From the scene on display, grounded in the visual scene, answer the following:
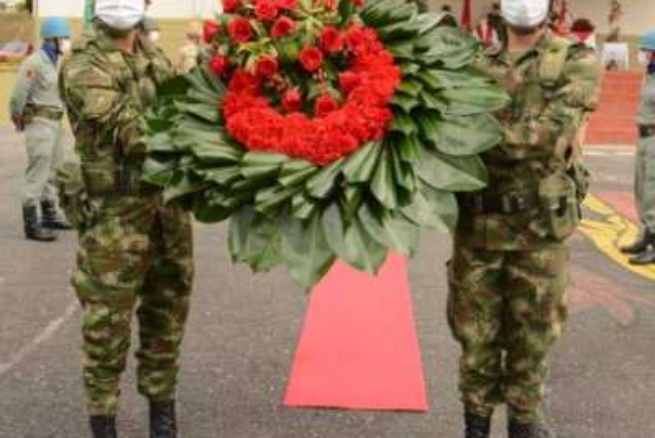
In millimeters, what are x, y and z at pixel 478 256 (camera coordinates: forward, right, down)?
(3704, 651, 162)

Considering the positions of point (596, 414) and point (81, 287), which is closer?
point (81, 287)

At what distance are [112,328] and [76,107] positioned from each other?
0.94 m

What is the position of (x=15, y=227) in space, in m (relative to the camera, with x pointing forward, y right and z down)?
(8.73, -3.18, 0.08)

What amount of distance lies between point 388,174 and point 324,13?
2.36 ft

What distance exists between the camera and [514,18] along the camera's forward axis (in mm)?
3585

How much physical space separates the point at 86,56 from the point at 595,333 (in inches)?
155

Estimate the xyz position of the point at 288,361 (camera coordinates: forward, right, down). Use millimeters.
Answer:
(5217, -238, 863)

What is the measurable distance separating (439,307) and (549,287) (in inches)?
108

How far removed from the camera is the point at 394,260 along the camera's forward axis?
7.63 metres

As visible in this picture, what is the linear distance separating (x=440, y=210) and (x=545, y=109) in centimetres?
73

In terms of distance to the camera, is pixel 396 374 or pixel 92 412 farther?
pixel 396 374

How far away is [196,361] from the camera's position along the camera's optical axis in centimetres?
518

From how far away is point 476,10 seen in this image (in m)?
20.8

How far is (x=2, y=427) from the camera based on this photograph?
428 centimetres

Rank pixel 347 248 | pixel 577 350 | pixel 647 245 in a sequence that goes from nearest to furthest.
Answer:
pixel 347 248
pixel 577 350
pixel 647 245

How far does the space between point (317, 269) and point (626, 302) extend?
4.37 meters

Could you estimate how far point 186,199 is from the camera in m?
3.32

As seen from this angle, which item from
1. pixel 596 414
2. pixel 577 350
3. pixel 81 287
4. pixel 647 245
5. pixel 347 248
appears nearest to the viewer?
pixel 347 248

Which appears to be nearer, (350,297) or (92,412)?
(92,412)

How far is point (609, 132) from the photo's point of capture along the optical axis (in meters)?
17.3

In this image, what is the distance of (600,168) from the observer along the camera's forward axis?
13970 mm

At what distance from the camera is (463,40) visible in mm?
3505
